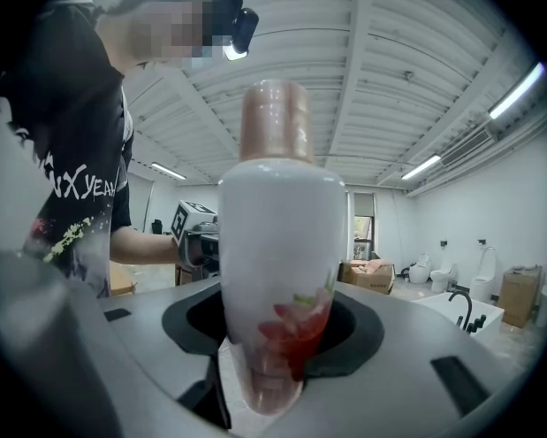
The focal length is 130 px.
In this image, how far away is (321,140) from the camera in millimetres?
2422

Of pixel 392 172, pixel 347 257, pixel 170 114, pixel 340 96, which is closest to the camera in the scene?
pixel 340 96

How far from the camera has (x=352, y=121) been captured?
5.813 ft

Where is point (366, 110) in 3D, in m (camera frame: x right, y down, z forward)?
(1.450, -1.664, 1.453)

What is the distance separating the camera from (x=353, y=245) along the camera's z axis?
12.612 ft

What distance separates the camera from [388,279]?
2.281m

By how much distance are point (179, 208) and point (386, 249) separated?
5.195 m

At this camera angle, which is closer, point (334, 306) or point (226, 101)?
point (334, 306)

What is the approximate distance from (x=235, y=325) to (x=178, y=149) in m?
4.253

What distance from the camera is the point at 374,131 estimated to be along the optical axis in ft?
6.056

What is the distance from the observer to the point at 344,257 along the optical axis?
385.4 cm

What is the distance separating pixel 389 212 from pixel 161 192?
28.191 feet

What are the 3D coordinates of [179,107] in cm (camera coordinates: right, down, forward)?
(-163.1, -192.9, 158.9)

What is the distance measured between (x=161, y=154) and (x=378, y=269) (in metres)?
6.424

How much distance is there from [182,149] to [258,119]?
4.137 metres

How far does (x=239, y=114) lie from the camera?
1896 millimetres

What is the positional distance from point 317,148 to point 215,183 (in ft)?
12.547

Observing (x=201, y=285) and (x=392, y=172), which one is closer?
(x=201, y=285)

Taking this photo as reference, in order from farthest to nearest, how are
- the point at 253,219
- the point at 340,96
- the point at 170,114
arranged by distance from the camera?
the point at 170,114 → the point at 340,96 → the point at 253,219

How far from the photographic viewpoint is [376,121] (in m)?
1.614

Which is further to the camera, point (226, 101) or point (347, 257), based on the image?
point (347, 257)

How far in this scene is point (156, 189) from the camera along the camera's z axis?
431.9 cm

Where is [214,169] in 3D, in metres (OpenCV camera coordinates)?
(-2.015, -1.678, 4.137)
